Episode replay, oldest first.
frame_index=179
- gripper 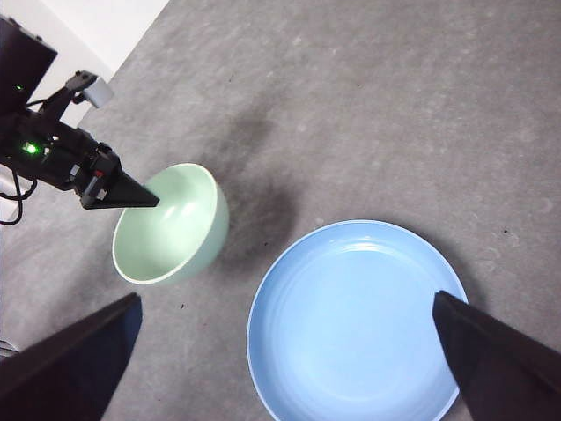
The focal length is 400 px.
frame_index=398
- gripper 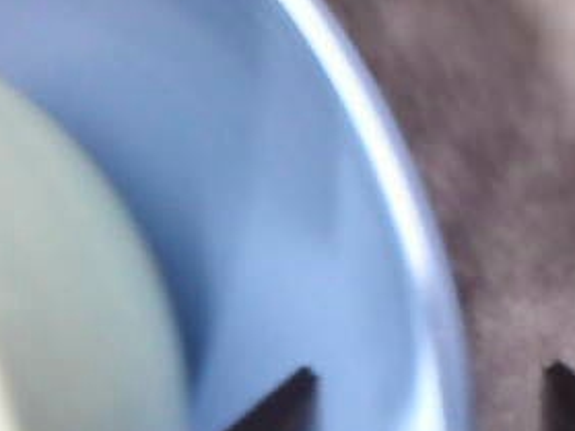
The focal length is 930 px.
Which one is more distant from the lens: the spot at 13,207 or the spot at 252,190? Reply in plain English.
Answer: The spot at 252,190, by depth.
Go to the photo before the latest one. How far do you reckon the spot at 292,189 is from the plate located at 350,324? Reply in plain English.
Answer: I get 0.180 metres.
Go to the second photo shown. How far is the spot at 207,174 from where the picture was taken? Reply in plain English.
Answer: 0.156 metres, roughly.
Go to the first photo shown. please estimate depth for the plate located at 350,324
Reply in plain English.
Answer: 0.362 metres or so.
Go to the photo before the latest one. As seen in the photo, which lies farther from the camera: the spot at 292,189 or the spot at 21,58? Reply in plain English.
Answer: The spot at 292,189, by depth.
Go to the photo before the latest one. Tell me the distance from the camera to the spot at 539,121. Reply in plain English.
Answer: Looks like 0.381 metres.
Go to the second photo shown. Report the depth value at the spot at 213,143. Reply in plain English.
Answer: The spot at 213,143 sits about 0.154 metres away.
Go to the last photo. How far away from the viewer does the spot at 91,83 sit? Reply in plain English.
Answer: Somewhere near 0.171 metres.
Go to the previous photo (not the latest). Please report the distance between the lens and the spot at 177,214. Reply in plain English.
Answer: About 0.456 metres.
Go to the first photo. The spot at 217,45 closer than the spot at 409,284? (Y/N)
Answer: N
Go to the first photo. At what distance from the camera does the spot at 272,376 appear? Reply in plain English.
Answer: 0.357 metres or so.
